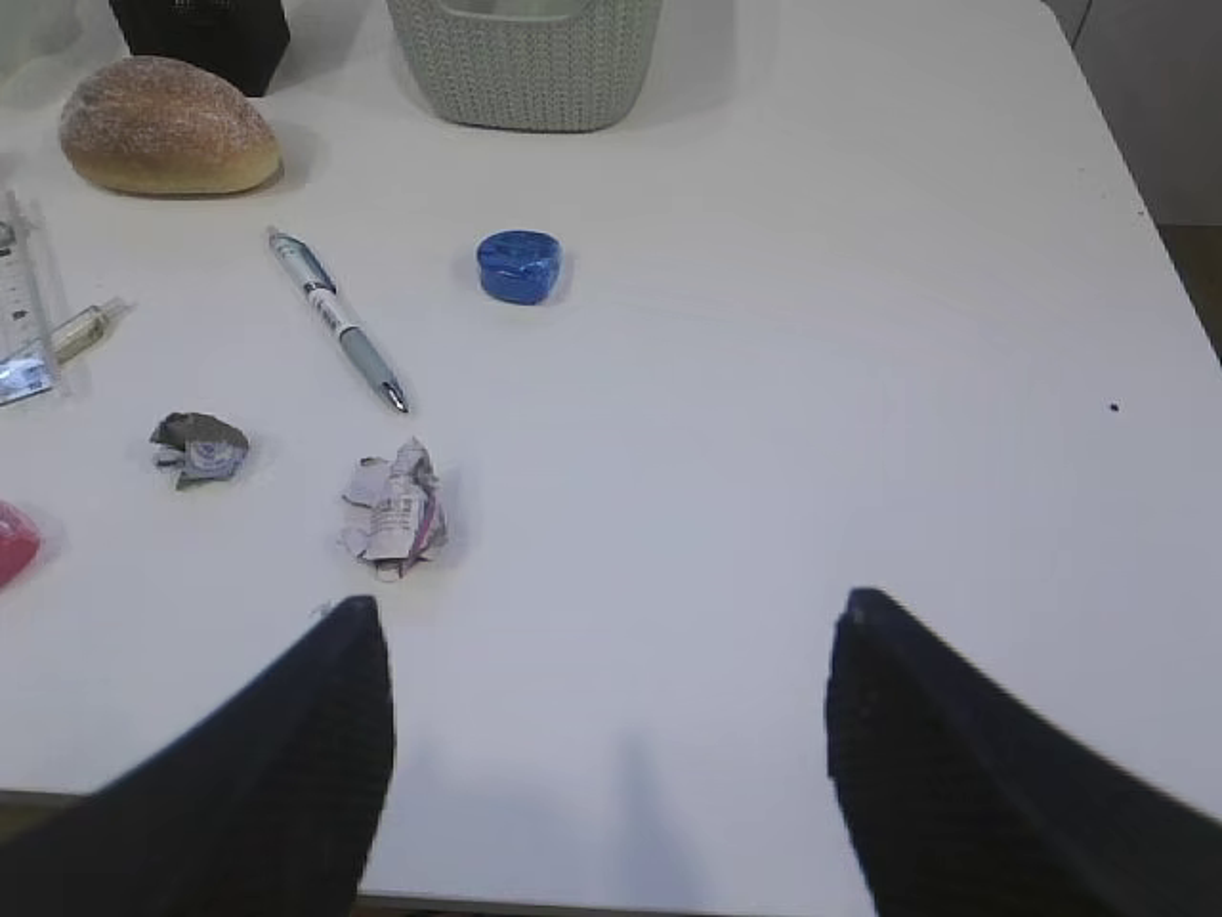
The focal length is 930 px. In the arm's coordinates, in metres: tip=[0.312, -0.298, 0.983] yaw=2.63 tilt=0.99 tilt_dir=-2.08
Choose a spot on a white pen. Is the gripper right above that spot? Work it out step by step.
White pen: at (294, 256)
Going straight down, the gripper lands at: (596, 860)
Offset right in the image ≈ -0.150 m
Offset up in the image ≈ 0.281 m
Image right, in the arm's axes = (cos(yaw), sin(yaw)) = (cos(2.63), sin(2.63)) = (-0.872, 0.490)
Image up, in the arm's axes = (-sin(yaw), cos(yaw)) = (-0.490, -0.872)
Move = offset right × image right + offset up × image up = -0.150 × (-0.872, 0.490) + 0.281 × (-0.490, -0.872) = (-0.007, -0.319) m
Target = tip + move = (0.312, -0.298) + (-0.007, -0.319) = (0.305, -0.617) m
Length of the move = √((-0.007)² + (-0.319)²) = 0.319 m
Lined up (within 0.02 m)? 0.319 ≥ 0.02, so no
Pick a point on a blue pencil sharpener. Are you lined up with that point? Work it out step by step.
Blue pencil sharpener: at (520, 258)
Going straight down, the gripper lands at: (596, 860)
Offset right in the image ≈ -0.036 m
Offset up in the image ≈ 0.274 m
Image right, in the arm's axes = (cos(yaw), sin(yaw)) = (cos(2.63), sin(2.63)) = (-0.872, 0.490)
Image up, in the arm's axes = (-sin(yaw), cos(yaw)) = (-0.490, -0.872)
Move = offset right × image right + offset up × image up = -0.036 × (-0.872, 0.490) + 0.274 × (-0.490, -0.872) = (-0.103, -0.257) m
Target = tip + move = (0.312, -0.298) + (-0.103, -0.257) = (0.209, -0.555) m
Length of the move = √((-0.103)² + (-0.257)²) = 0.277 m
Lined up (within 0.02 m)? 0.277 ≥ 0.02, so no
